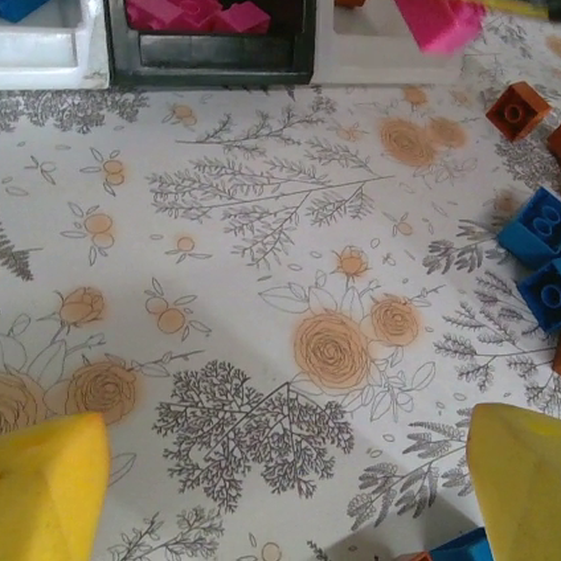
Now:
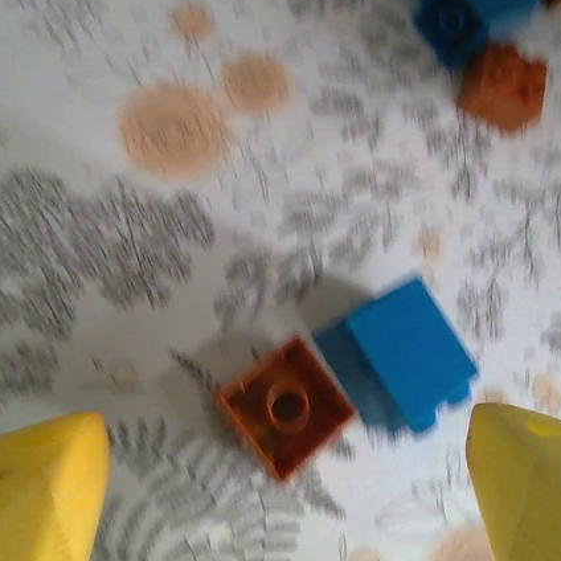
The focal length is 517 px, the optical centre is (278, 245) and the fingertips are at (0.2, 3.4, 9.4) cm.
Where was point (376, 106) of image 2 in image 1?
[486, 357]
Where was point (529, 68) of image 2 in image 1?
out of view
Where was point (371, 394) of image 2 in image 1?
out of view
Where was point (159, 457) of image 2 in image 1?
out of view
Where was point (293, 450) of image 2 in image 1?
out of view
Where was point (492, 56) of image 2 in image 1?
out of view
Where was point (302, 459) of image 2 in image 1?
out of view
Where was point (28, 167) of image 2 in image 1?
[222, 360]
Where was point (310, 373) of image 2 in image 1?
out of view
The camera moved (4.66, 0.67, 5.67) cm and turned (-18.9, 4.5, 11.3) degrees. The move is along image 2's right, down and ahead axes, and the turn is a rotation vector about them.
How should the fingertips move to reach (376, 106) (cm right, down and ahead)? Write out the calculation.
Match in image 1: (486, 357)
Lens distortion: small
With the camera's turn undone = (486, 357) rotated by (18.9, -4.5, -11.3) degrees = (440, 147)
Disparity in x = 440 - 376 = 64 px
Pixels from centre = 440 - 278 = 162 px
Depth = (focal length * move right - pixels from centre * move ahead) / disparity = (517 * 4.66 - 162 * 5.67) / 64 = (2409.22 - 918.54) / 64 = 1490.68 / 64 = 23.3 cm
Right of the camera = (x - centre x) * depth / focal length = (376 - 278) * 23.3 / 517 = 4.4 cm
Down from the camera = (y - centre y) * depth / focal length = (106 - 245) * 23.3 / 517 = -6.3 cm
From the fingertips = (right, down, depth) - fingertips = (4.4, -6.3, 23.3) - (0.2, 3.4, 9.4) = (4.2, -9.7, 13.9) cm
Is that point where the fingertips would close? no
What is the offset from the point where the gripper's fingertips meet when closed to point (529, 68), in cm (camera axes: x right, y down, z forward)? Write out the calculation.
Match in image 1: out of view, so can't triangulate
Depth ~ 23.2 cm
Right of the camera = (x - centre x) * depth / focal length = (529 - 278) * 23.2 / 517 = 11.3 cm
Down from the camera = (y - centre y) * depth / focal length = (68 - 245) * 23.2 / 517 = -7.9 cm
From the fingertips = (right, down, depth) - fingertips = (11.3, -7.9, 23.2) - (0.2, 3.4, 9.4) = (11.1, -11.3, 13.8) cm
Is that point where the fingertips would close? no
